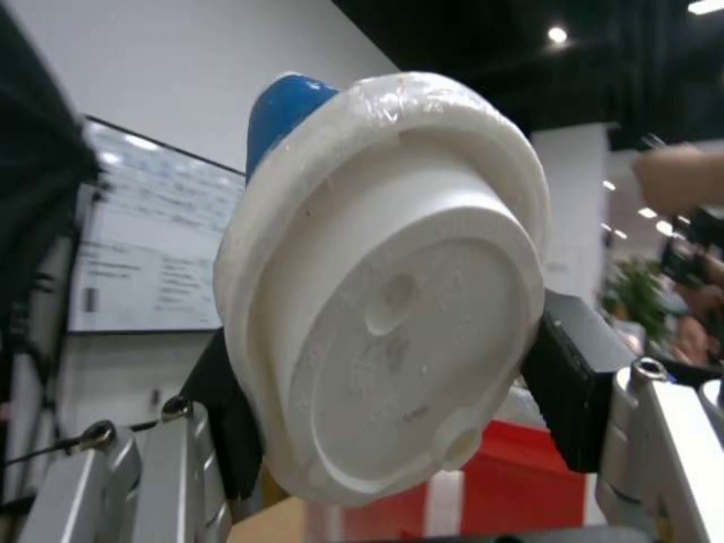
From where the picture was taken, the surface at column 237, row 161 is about 2.569 m away.
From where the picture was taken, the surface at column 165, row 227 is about 2.222 m away.
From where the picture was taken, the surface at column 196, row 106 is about 2.362 m away.
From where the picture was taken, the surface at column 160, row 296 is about 2.235 m away.
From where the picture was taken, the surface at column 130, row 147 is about 2.042 m away.
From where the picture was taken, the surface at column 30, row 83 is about 0.819 m away.
